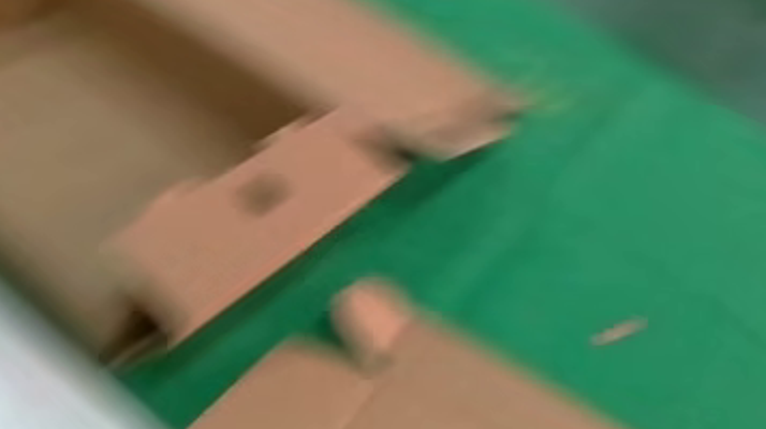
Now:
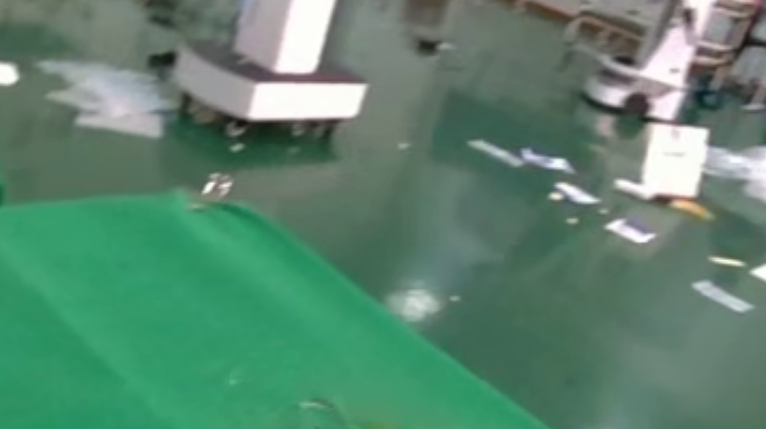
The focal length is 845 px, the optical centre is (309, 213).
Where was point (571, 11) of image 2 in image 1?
out of view
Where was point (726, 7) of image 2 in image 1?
out of view
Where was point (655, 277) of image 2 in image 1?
out of view
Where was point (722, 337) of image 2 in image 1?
out of view
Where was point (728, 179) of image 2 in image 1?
out of view
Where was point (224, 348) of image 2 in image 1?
out of view
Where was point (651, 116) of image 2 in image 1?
out of view
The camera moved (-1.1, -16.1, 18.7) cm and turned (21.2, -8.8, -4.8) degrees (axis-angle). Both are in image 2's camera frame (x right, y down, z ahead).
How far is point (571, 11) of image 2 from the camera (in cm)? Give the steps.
In image 1: out of view, so can't triangulate
Depth by eye ≈ 645.2 cm
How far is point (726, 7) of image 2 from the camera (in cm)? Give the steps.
In image 1: out of view, so can't triangulate
Depth by eye ≈ 532.8 cm
